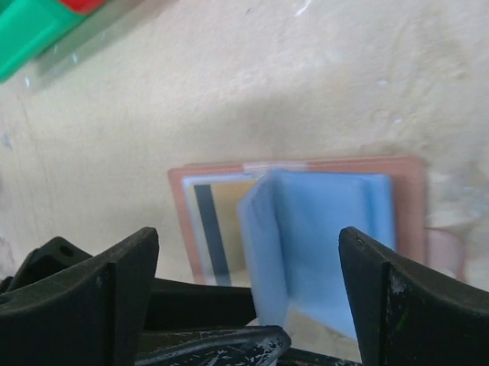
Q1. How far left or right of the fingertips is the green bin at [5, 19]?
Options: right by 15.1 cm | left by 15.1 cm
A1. left by 15.1 cm

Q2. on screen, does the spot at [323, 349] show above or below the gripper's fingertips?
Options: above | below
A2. below

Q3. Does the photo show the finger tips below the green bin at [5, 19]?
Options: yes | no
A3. yes

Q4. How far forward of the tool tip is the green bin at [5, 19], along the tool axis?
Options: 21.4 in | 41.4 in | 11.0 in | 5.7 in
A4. 5.7 in

